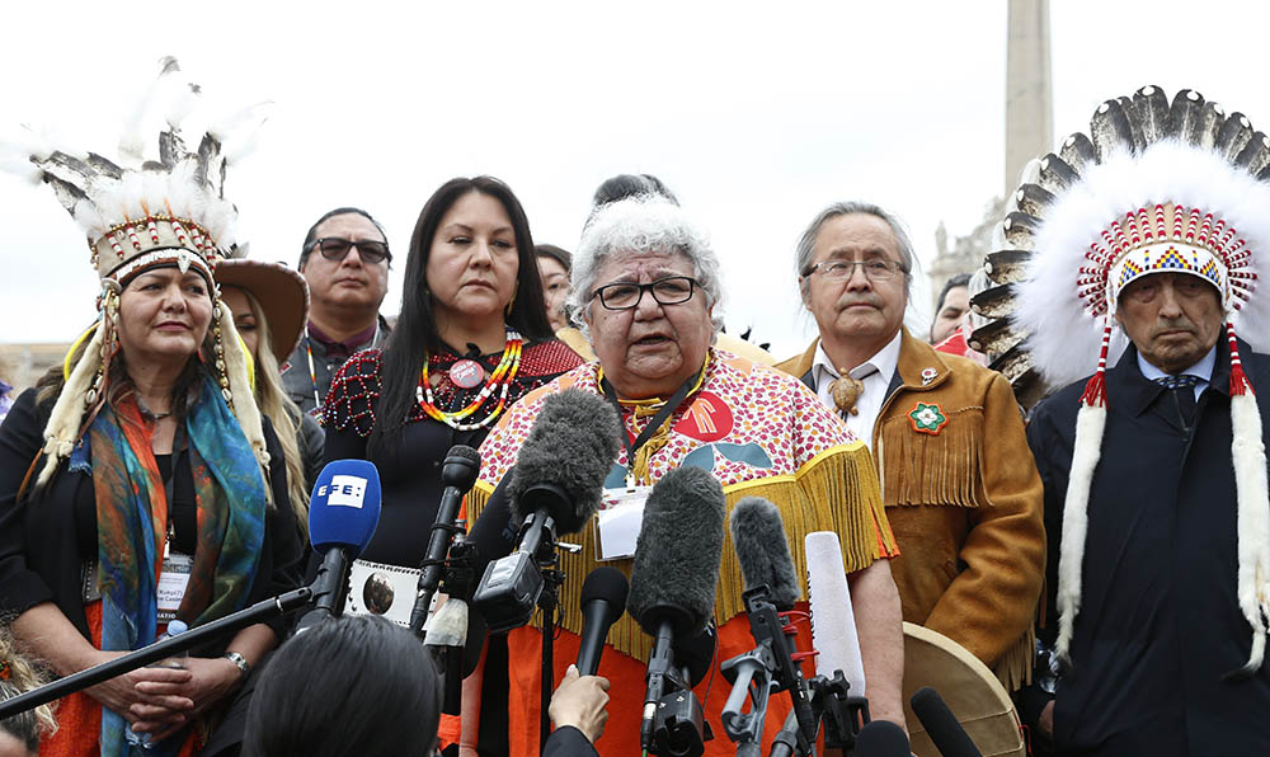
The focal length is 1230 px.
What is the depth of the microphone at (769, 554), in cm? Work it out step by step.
Edges: (751, 497), (778, 610)
Physical span across the line of sight ~ 22.9 cm
Span in pixels = sqrt((778 - 751)**2 + (610 - 497)**2) = 116 px
Distance = focal length * physical span / span in pixels = 1230 * 22.9 / 116 = 242.8 cm
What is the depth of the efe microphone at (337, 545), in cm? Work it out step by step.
Edges: (349, 459), (335, 616)
Physical span across the line of sight ~ 31.1 cm
Span in pixels = sqrt((349 - 335)**2 + (616 - 459)**2) = 158 px
Distance = focal length * physical span / span in pixels = 1230 * 31.1 / 158 = 242.1 cm
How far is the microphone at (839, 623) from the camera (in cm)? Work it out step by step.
Edges: (821, 531), (849, 696)
Physical span across the line of sight ~ 35.5 cm
Span in pixels = sqrt((849 - 821)**2 + (696 - 531)**2) = 167 px
Distance = focal length * physical span / span in pixels = 1230 * 35.5 / 167 = 261.5 cm
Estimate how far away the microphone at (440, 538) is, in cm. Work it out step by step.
Edges: (463, 444), (423, 634)
Physical span across the line of sight ~ 38.2 cm
Span in pixels = sqrt((463 - 423)**2 + (634 - 444)**2) = 194 px
Distance = focal length * physical span / span in pixels = 1230 * 38.2 / 194 = 242.2 cm
